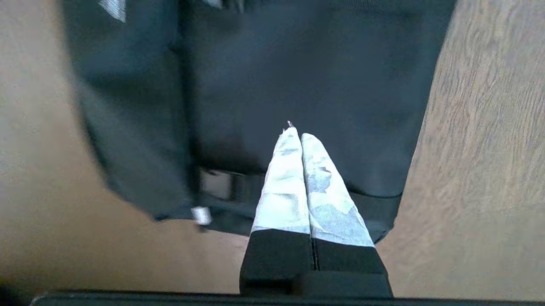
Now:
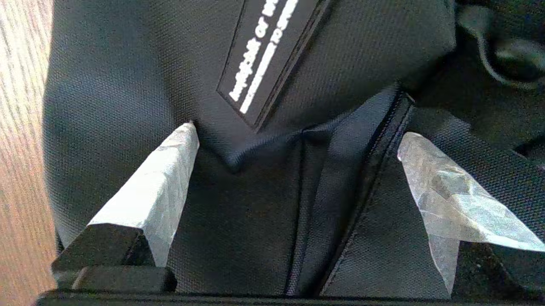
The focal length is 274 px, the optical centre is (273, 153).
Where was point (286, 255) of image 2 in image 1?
[171, 109]
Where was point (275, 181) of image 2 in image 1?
[157, 78]
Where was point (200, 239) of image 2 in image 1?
[132, 112]
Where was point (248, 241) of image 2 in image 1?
[154, 108]
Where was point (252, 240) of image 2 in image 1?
[155, 107]
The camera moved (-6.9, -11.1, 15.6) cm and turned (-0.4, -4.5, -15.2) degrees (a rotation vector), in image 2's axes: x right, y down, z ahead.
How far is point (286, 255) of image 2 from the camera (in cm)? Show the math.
Same point in image 1: (171, 109)
Lens distortion: small
Without the rotation = (171, 109) rotated by (0.4, 4.5, 15.2) degrees = (209, 86)
Disparity in y = 86 − 255 = -169 px
Pixels from centre = 86 − 153 = -67 px
Depth = (focal length × move down − pixels from centre × move ahead) ÷ disparity = (274 × (-11.1) − (-67) × 15.6) ÷ (-169) = (-3041.4 − (-1045.2)) ÷ (-169) = -1996.2 ÷ (-169) = 11.8 cm
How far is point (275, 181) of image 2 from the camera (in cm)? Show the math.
Same point in image 1: (157, 78)
Lens distortion: small
Without the rotation = (157, 78) rotated by (0.4, 4.5, 15.2) degrees = (204, 54)
Disparity in y = 54 − 181 = -127 px
Pixels from centre = 54 − 153 = -99 px
Depth = (focal length × move down − pixels from centre × move ahead) ÷ disparity = (274 × (-11.1) − (-99) × 15.6) ÷ (-127) = (-3041.4 − (-1544.4)) ÷ (-127) = -1497 ÷ (-127) = 11.8 cm
